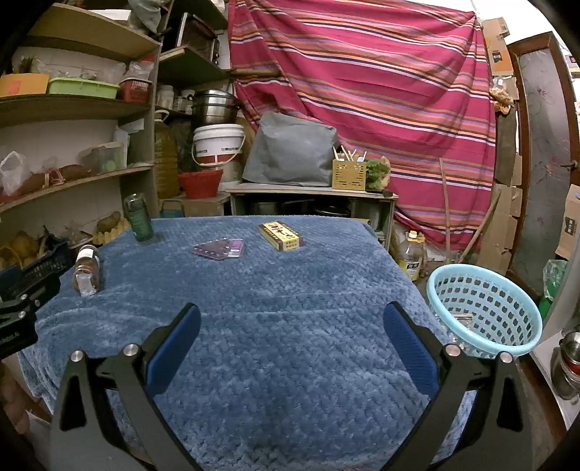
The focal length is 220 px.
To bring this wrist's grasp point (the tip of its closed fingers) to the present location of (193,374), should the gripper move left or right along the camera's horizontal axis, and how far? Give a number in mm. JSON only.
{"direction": "left", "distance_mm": 94}

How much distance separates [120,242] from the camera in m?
0.487

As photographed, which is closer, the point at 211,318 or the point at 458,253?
the point at 211,318

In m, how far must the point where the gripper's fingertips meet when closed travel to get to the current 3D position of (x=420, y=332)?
0.075

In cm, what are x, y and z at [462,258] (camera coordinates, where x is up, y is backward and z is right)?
(-15.0, -127.0, 124.2)

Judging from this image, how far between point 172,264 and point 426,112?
153.2cm

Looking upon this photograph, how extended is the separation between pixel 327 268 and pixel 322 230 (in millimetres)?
191

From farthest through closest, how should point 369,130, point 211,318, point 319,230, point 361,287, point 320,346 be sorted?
point 369,130 > point 319,230 > point 361,287 > point 211,318 > point 320,346

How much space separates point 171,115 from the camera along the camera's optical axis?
0.998 metres

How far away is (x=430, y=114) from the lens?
1054mm

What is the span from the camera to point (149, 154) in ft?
2.691

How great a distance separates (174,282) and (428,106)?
1.577 meters

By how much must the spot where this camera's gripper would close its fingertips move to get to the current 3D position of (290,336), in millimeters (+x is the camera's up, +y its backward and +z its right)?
(-71, -99, -1)

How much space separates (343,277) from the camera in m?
0.348

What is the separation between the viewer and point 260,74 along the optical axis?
1.109m

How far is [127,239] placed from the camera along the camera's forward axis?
0.507 meters

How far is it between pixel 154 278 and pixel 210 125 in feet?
3.207

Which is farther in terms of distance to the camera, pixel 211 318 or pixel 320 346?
pixel 211 318

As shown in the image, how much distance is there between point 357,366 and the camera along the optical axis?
0.182 meters

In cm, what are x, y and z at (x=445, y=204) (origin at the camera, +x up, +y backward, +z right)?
(22.7, -123.4, 104.0)

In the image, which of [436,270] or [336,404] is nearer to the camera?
[336,404]

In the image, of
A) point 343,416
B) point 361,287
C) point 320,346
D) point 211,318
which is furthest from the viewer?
point 361,287

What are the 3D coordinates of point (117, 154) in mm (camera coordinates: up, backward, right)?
(341, -661, -707)

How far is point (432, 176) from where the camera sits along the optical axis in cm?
121.9

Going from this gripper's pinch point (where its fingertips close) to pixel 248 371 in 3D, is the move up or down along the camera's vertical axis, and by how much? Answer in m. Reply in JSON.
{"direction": "down", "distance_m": 0.088}

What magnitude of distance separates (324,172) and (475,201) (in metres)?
1.199

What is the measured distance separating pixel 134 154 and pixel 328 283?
1.054 metres
